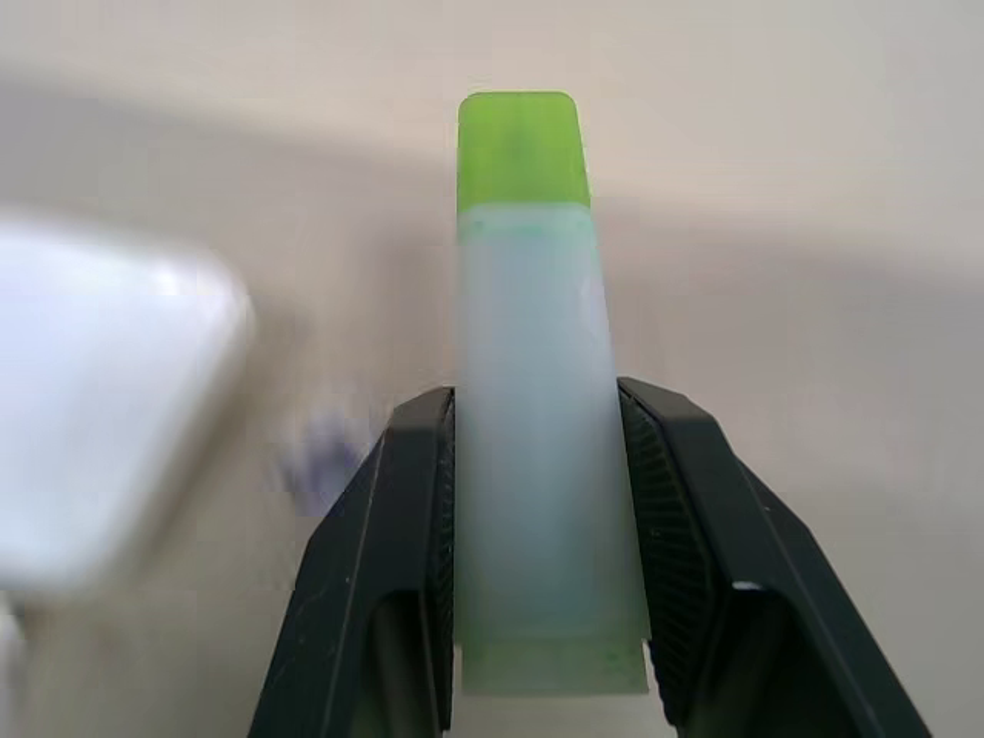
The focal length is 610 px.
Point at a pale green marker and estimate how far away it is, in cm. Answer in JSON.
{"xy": [551, 621], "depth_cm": 7.4}
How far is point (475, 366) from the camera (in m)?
0.09
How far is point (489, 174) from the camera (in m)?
0.10
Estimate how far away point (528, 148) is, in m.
0.10
